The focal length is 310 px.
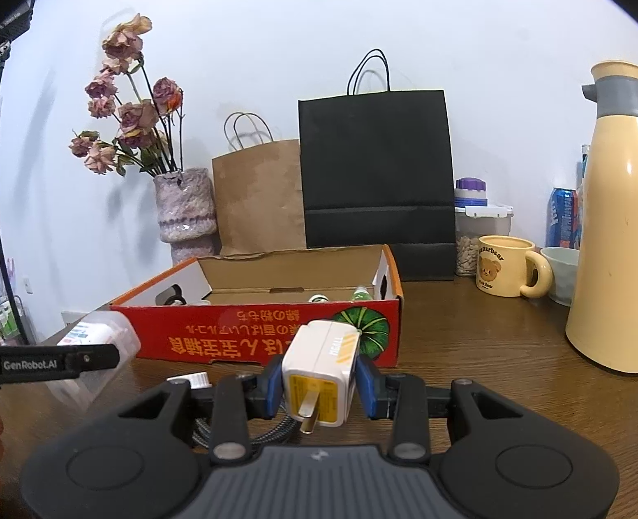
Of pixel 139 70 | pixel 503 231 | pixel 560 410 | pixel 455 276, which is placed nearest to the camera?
pixel 560 410

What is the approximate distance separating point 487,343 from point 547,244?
42.9cm

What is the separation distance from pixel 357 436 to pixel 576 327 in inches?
10.72

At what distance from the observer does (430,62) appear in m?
0.515

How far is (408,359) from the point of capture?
28.7cm

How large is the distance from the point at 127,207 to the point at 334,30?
2.404 ft

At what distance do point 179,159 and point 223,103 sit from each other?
18.1cm

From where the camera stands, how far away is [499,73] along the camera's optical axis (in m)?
0.483

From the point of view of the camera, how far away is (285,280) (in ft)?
1.692

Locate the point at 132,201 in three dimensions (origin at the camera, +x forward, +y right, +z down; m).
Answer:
(0.768, -0.545, -0.182)

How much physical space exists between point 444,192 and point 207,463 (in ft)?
1.666

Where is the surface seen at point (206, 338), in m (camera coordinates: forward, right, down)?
(0.294, -0.116, 0.080)

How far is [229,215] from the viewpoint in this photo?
0.641 meters

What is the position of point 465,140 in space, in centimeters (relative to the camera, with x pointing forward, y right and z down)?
(54.7, 29.9, -25.3)

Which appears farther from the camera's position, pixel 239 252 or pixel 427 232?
pixel 239 252

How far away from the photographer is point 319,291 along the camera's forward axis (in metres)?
0.505

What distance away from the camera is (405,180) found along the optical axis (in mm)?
487

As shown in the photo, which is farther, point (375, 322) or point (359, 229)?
point (359, 229)

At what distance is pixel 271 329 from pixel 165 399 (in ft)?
0.676

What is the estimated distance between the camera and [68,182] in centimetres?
81.5

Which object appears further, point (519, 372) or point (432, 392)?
point (519, 372)

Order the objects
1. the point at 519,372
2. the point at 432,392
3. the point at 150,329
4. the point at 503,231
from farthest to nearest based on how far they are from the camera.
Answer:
1. the point at 503,231
2. the point at 150,329
3. the point at 519,372
4. the point at 432,392

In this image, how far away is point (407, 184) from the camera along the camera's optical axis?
1.599ft
